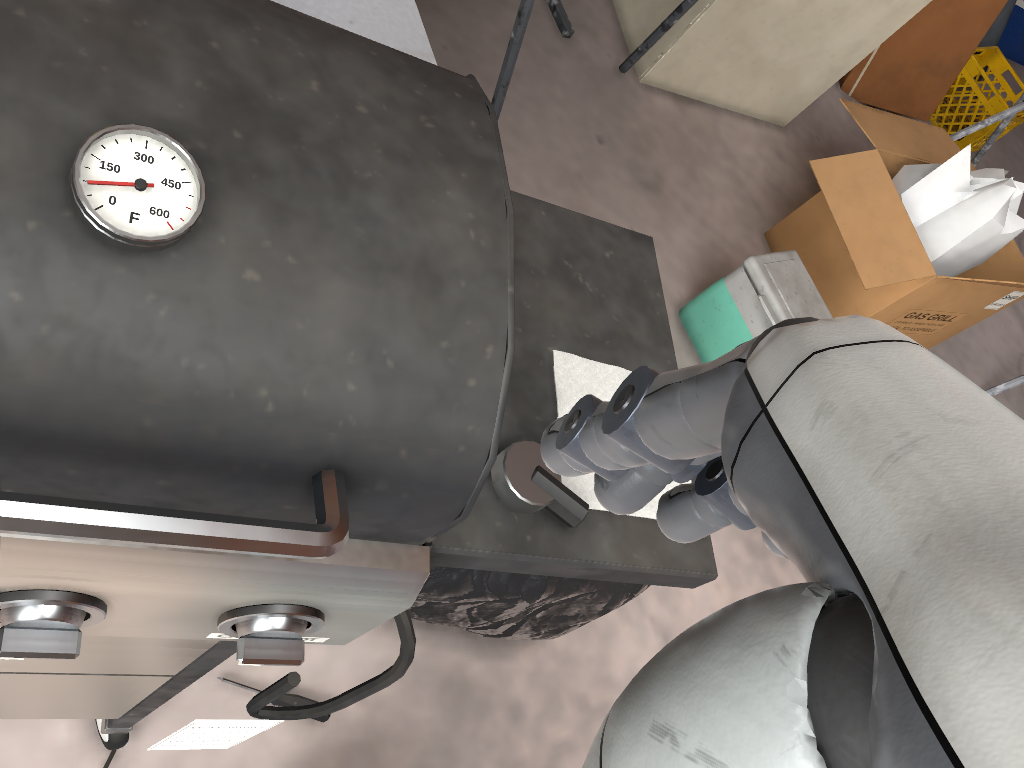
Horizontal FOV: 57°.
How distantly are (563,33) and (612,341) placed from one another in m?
2.015

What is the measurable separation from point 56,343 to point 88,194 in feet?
0.276

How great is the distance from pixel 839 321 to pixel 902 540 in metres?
0.049

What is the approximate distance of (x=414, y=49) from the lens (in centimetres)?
121.0

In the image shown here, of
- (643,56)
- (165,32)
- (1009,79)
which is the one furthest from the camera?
(1009,79)

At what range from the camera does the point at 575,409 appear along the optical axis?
21.1cm

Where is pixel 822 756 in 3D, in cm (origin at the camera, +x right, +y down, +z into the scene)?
(3.0, 3.6, 9.1)

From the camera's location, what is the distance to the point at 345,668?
1565 millimetres

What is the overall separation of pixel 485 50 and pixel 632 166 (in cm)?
50.9

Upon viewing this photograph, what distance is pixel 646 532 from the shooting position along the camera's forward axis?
34.32 inches

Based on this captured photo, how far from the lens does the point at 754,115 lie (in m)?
3.129

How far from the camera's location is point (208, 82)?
0.610m

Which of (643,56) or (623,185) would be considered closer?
(623,185)

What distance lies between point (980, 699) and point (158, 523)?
0.515 metres

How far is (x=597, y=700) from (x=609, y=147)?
4.931 feet

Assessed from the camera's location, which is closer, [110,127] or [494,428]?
[110,127]

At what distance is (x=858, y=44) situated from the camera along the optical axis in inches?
114.42

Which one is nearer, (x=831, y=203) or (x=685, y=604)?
(x=685, y=604)

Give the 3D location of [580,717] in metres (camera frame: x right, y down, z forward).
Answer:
(0.128, 0.622, 1.767)

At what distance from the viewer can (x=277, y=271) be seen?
59.1 cm

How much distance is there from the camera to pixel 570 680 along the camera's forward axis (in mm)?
1791

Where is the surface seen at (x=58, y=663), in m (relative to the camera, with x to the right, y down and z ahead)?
(-0.438, 0.270, 0.916)

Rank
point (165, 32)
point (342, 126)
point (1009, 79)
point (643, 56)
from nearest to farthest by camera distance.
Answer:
point (165, 32) → point (342, 126) → point (643, 56) → point (1009, 79)
